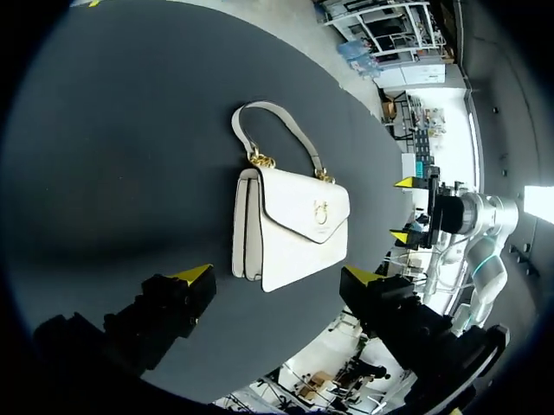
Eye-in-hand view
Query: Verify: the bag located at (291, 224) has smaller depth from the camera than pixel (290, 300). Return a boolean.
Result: True
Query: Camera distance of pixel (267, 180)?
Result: 0.193 m.
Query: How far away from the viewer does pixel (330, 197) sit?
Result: 0.276 m.
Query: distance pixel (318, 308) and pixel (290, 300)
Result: 0.127 m.
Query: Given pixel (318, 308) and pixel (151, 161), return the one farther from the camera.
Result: Pixel (318, 308).
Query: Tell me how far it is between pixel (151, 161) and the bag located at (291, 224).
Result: 0.170 m.
